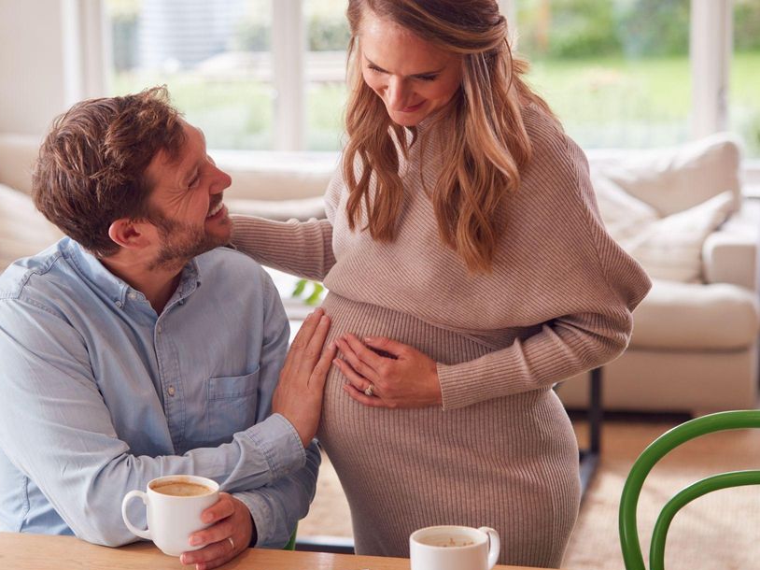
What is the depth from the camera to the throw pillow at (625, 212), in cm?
449.6
